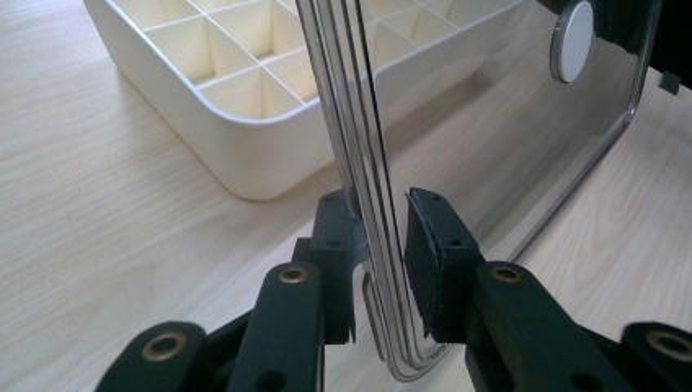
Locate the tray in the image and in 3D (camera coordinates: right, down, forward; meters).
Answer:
(245, 90), at (-0.064, -0.067, 0.226)

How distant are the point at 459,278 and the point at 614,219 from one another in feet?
0.91

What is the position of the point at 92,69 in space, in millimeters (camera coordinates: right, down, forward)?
(-189, -94, 261)

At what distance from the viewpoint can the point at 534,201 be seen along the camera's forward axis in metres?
0.28

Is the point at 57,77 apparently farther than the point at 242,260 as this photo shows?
Yes

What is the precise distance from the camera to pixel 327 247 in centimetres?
7.7

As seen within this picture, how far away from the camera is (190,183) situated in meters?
0.22

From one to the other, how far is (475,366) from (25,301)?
0.680 ft

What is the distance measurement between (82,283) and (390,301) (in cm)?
16.8

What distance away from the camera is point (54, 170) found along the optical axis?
210mm

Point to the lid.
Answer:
(523, 147)

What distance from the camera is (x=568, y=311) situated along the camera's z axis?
0.22 metres

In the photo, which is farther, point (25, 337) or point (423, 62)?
point (423, 62)

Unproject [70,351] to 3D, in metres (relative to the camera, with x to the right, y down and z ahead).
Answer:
(-0.127, 0.072, 0.163)

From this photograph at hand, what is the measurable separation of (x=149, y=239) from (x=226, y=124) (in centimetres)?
8.7

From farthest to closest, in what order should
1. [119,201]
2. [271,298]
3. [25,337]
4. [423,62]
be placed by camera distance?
1. [423,62]
2. [119,201]
3. [25,337]
4. [271,298]

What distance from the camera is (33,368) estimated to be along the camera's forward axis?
0.514 ft

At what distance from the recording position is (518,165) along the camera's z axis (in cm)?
29.2

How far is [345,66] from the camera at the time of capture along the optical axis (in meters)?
0.07
